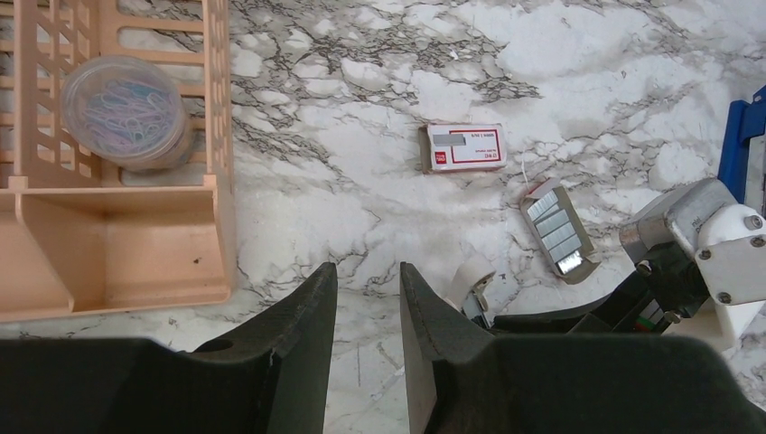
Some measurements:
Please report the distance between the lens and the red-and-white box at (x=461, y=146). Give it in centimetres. 31.5 centimetres
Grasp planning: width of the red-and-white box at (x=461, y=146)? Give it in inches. 1.5 inches
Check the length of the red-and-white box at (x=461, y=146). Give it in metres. 0.071 metres
